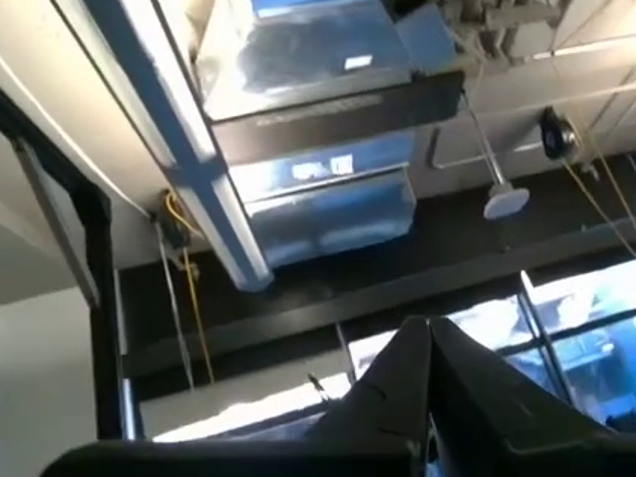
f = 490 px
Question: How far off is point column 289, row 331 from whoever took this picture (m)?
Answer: 3.94

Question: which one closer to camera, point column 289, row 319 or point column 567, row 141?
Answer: point column 567, row 141

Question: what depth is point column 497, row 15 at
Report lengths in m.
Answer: 2.10

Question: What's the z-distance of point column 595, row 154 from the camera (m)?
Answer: 3.94

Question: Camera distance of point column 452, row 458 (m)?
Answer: 0.08

